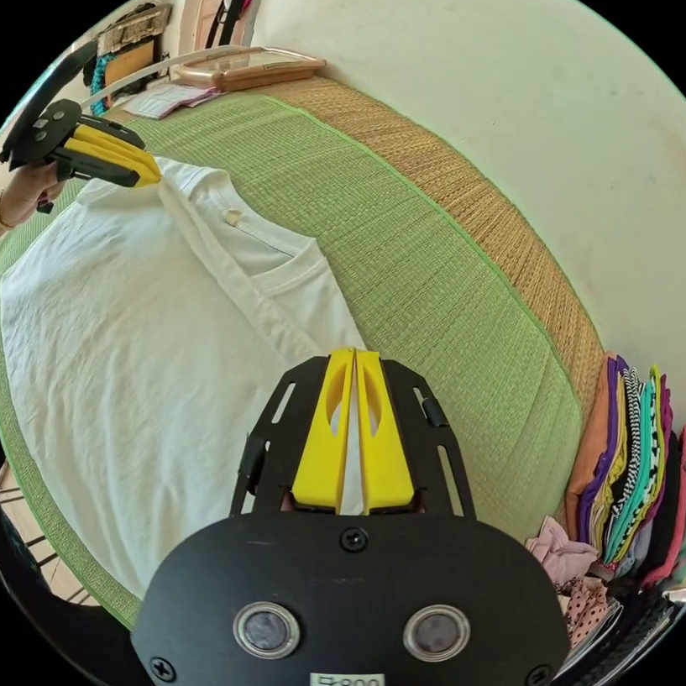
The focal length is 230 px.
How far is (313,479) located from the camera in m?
0.06

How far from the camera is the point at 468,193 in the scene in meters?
0.36

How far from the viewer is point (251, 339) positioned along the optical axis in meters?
0.20

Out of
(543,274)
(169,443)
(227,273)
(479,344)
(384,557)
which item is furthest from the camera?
(543,274)

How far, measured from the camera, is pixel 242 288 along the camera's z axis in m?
0.21

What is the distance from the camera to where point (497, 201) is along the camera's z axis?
1.254 feet

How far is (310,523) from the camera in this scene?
45 millimetres

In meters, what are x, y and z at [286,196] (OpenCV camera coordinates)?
(-0.071, -0.183, 0.257)

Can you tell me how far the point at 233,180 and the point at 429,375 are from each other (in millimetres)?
341

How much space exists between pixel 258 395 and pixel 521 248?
502 mm

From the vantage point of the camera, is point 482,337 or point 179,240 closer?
point 179,240

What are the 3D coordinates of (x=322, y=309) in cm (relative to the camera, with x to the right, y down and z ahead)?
(-1.9, -3.1, 21.9)

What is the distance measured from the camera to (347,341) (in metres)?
0.22

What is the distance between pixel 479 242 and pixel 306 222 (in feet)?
0.89

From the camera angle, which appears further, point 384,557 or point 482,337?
point 482,337

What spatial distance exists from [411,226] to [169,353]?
0.32 m

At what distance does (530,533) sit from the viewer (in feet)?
0.66

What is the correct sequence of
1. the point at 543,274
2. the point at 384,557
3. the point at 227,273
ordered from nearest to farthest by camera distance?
the point at 384,557 → the point at 227,273 → the point at 543,274

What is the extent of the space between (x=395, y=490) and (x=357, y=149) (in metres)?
0.45

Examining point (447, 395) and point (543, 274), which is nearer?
point (447, 395)

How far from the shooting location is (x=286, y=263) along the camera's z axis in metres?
0.22

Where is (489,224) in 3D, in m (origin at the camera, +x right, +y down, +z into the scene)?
(0.261, -0.218, 0.344)

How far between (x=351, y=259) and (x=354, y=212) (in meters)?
0.07
